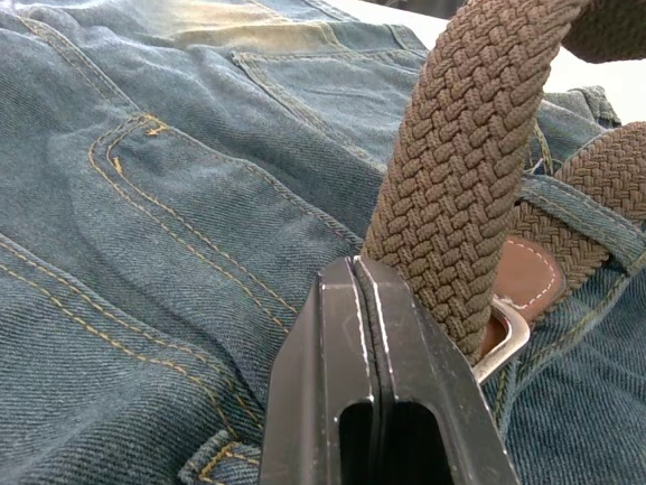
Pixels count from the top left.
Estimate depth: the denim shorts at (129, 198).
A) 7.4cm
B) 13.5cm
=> B
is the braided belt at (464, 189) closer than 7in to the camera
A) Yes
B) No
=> A
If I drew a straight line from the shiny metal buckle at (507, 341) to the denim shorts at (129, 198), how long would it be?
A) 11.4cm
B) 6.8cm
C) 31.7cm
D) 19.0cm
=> A
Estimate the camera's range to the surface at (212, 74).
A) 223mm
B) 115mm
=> A
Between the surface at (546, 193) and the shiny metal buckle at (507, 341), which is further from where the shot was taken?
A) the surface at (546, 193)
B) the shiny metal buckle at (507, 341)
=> A
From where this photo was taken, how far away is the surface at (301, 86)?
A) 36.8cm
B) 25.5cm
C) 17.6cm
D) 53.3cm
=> B
